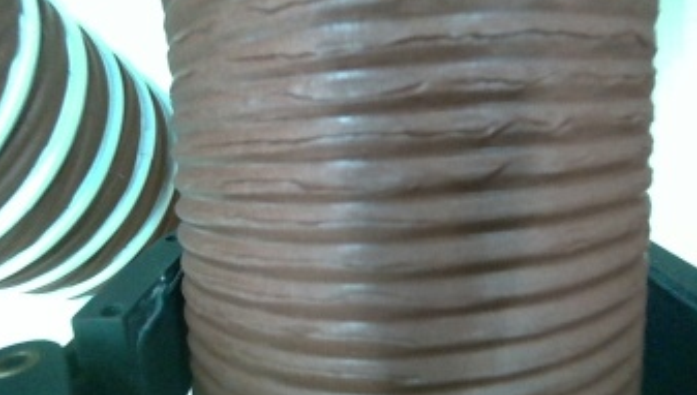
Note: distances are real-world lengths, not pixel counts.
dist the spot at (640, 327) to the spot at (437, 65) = 4.9 cm
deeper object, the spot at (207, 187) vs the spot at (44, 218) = the spot at (44, 218)
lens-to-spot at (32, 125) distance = 10.2 cm
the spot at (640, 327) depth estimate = 6.4 cm
